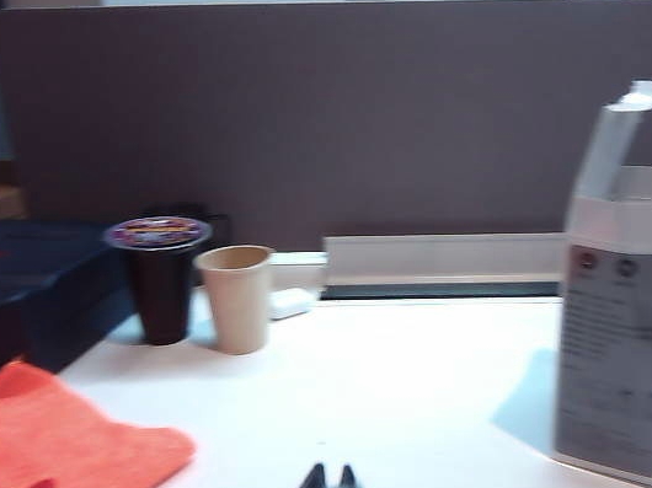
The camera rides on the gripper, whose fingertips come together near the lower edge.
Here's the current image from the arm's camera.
Which is closer to the gripper's fingertips, the mask box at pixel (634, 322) or the orange cloth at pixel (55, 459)? Answer in a sentence. Answer: It's the mask box.
